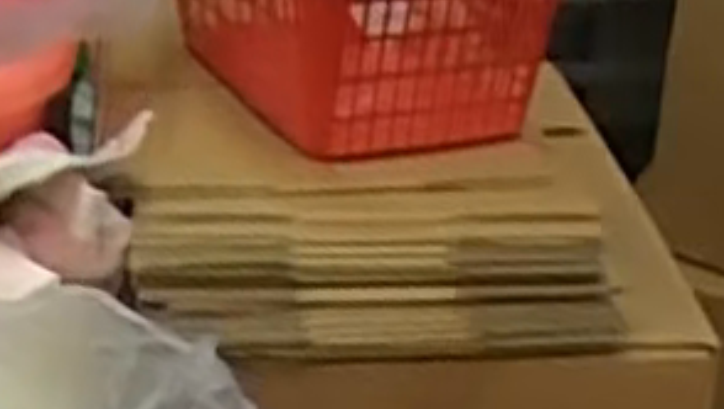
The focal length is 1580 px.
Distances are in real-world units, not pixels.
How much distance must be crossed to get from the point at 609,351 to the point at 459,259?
95 mm

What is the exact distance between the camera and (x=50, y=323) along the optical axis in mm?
574

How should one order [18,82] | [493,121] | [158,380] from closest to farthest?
[158,380] < [18,82] < [493,121]

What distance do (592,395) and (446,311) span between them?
0.326ft

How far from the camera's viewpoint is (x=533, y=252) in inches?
32.23

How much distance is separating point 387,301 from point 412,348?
0.098 ft

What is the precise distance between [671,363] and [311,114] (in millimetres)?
238

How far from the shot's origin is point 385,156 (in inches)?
34.93

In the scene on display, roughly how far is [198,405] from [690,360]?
1.177 ft

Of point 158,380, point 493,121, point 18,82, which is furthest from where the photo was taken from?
point 493,121

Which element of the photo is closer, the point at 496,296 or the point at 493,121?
the point at 496,296

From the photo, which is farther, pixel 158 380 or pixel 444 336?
pixel 444 336

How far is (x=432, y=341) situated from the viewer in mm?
816

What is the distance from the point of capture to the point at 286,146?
90.6 centimetres

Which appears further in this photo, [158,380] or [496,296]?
[496,296]

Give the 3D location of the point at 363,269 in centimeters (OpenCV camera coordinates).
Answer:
(0.1, 3.3, 80.6)

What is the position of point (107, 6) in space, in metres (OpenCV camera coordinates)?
(-0.143, -0.111, 0.877)

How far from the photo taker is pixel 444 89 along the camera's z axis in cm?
87.9

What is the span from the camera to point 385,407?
0.839 metres

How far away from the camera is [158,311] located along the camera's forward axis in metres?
0.803

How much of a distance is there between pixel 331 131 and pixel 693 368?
236 mm

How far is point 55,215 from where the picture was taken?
786 millimetres

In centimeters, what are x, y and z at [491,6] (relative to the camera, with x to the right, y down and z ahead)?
(7.7, -11.8, 94.0)
